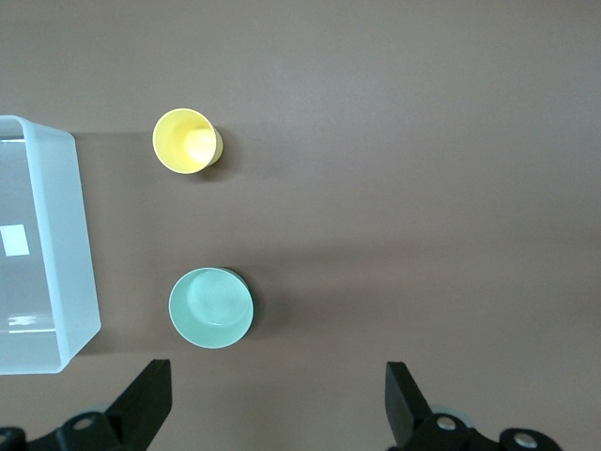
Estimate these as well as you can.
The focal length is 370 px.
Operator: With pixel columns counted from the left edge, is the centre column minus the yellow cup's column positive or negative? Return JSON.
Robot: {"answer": "positive"}
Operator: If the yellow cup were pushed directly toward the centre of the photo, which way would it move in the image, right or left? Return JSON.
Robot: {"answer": "right"}
